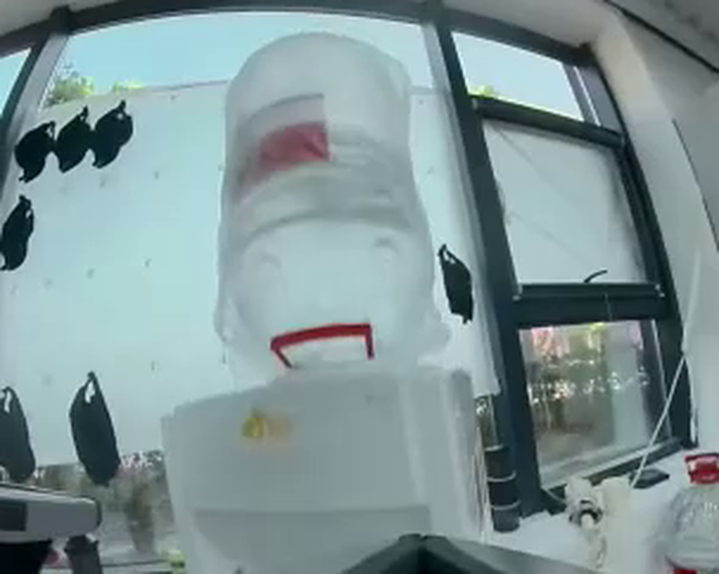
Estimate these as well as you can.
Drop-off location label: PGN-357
How far does the camera sit from the spot at pixel x=613, y=560?
Answer: approx. 0.617 m
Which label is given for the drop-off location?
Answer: PGN-357
what depth is the spot at pixel x=549, y=50 at
Answer: approx. 1.757 m
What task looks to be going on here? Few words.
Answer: unclear, maybe something at the water dispenser
What's the depth to the dispenser at x=323, y=447?
Answer: approx. 0.267 m
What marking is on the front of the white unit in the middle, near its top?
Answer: a small yellow logo
What's the depth of the spot at pixel x=618, y=430 in this frame?
Answer: approx. 1.156 m
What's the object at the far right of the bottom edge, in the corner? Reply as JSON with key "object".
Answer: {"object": "clear plastic bottle with a red top"}
